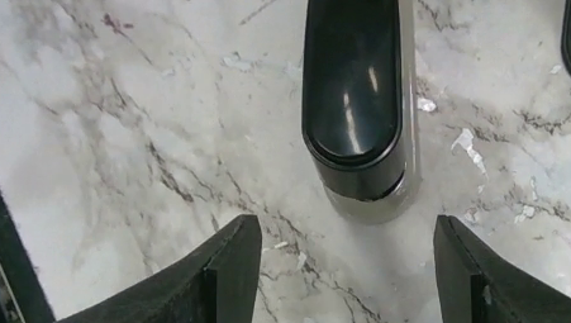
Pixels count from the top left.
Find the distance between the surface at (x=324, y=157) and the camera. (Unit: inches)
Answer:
That's 5.6 in.
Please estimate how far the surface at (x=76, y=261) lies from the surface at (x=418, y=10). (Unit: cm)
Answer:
It comes to 16.9 cm.
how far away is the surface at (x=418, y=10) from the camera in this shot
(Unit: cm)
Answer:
Looks like 21.2 cm.
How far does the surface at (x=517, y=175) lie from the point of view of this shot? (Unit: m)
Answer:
Maybe 0.194 m.
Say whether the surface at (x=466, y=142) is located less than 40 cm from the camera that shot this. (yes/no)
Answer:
Yes.
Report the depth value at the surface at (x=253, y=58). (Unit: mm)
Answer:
227 mm, roughly.
